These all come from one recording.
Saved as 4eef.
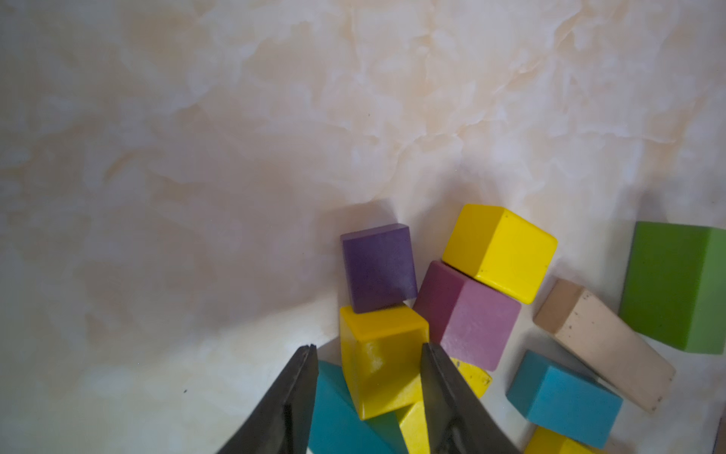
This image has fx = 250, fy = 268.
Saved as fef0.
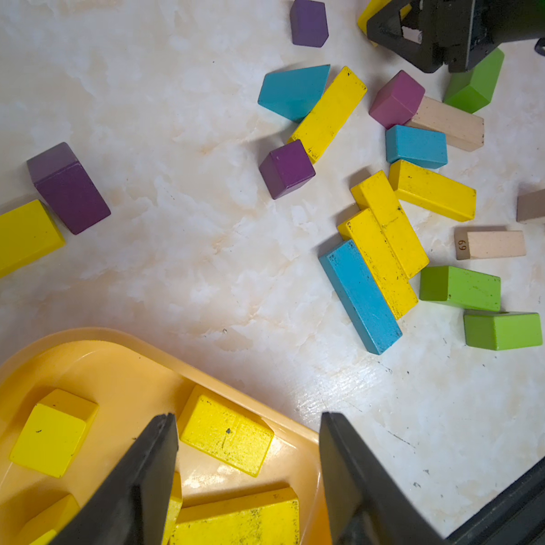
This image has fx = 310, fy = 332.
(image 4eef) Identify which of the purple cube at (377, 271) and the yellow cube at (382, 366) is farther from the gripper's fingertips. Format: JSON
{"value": "purple cube"}
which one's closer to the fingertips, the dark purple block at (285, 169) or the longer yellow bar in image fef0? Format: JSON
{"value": "dark purple block"}
